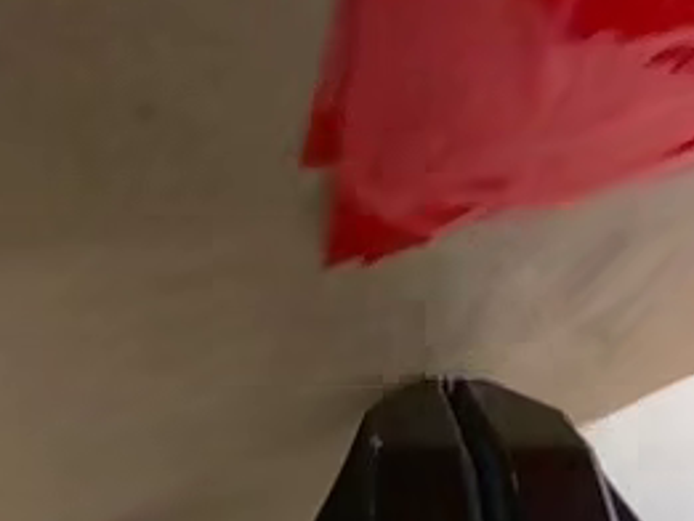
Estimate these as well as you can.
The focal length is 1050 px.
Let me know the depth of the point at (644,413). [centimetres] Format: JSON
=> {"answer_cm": 12.5}
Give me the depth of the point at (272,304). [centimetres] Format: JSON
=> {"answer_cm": 7.3}
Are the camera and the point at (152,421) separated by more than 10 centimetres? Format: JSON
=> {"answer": false}
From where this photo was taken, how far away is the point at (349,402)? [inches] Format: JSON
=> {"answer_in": 3.4}
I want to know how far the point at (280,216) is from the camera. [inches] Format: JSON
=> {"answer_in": 2.6}
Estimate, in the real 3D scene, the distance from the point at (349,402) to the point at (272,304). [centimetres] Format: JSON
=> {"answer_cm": 1.7}
